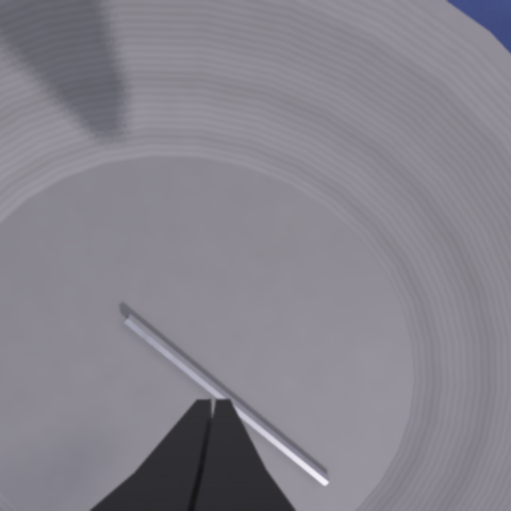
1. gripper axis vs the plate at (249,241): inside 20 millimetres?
No.
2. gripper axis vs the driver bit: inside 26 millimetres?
Yes.
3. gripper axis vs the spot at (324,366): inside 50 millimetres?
Yes.
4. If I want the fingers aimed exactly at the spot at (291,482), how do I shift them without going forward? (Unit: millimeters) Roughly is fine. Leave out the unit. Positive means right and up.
[+19, -46]
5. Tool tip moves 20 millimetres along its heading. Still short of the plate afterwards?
Yes.
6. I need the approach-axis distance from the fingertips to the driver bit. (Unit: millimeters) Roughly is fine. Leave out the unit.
42
